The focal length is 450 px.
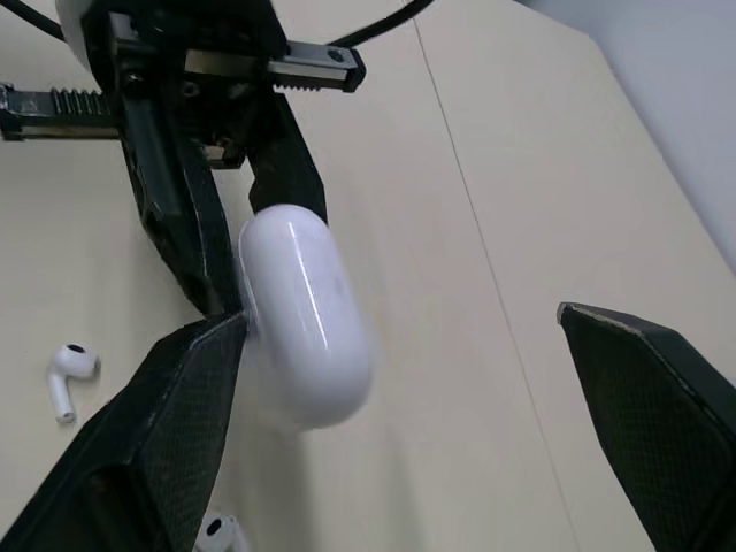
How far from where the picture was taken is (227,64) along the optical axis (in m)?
0.129

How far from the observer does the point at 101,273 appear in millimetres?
210

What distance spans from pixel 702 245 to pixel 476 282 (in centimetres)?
40.6

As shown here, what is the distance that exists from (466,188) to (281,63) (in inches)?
10.60

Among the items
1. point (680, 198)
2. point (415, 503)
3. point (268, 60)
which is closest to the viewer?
point (268, 60)

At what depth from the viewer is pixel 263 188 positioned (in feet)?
0.488

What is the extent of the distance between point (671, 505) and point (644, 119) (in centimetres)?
79.1

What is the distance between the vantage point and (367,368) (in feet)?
0.328

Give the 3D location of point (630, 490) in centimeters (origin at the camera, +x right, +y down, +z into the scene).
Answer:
(4.5, 3.7, 7.7)

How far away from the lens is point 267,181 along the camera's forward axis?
0.147 metres

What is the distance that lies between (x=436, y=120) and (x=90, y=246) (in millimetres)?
306

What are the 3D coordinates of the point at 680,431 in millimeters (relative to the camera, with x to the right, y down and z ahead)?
(44, 22, 63)

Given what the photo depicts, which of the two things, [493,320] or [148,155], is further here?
[493,320]

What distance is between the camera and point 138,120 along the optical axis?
116mm

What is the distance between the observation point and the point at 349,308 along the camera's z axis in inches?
4.06

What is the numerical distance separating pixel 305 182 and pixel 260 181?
0.017 metres

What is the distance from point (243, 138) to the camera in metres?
0.151

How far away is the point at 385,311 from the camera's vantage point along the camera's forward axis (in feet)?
0.910

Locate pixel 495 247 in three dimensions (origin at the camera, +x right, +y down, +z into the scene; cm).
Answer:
(10.1, -2.5, 36.0)

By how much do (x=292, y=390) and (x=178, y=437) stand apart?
3.1cm

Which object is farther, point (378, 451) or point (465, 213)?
point (465, 213)

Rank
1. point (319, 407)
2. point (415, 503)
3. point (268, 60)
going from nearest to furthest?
point (319, 407)
point (268, 60)
point (415, 503)

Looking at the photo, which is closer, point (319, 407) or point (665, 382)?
point (665, 382)
